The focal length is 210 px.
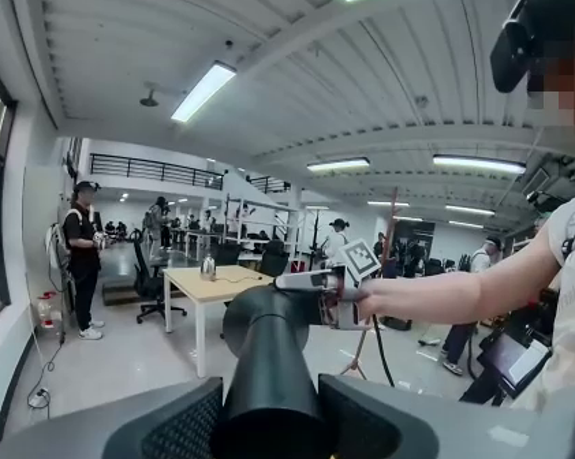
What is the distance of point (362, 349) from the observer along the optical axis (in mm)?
2224

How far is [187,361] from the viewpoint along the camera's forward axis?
151.7cm

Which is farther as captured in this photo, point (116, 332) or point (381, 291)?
point (116, 332)

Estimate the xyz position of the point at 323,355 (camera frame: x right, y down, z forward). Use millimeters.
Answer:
(423, 1364, 1985)

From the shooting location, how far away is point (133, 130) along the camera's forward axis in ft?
9.59

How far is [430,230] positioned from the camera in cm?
534.2

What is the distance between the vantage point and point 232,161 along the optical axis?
14.398ft

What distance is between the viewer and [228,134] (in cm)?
352.7

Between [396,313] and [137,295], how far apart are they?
344.4cm

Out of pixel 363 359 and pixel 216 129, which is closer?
pixel 363 359

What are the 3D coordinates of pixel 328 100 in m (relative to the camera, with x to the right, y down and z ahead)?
(0.502, -1.560, 2.404)

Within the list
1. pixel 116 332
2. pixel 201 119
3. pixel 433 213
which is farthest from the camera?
pixel 433 213

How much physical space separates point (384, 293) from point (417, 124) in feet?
9.95

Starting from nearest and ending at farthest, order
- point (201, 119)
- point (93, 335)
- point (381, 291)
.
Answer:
point (381, 291) < point (93, 335) < point (201, 119)

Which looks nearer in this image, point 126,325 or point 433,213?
point 126,325

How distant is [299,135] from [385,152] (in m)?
1.50

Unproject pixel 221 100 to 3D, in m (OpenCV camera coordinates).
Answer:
(-0.794, -1.708, 2.509)

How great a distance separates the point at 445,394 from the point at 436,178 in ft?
13.34

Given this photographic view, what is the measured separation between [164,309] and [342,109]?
342.6 cm

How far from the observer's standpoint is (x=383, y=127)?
279.6 cm

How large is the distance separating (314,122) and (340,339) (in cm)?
303.0

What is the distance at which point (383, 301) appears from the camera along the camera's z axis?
14.11 inches

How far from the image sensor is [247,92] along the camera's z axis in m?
2.34
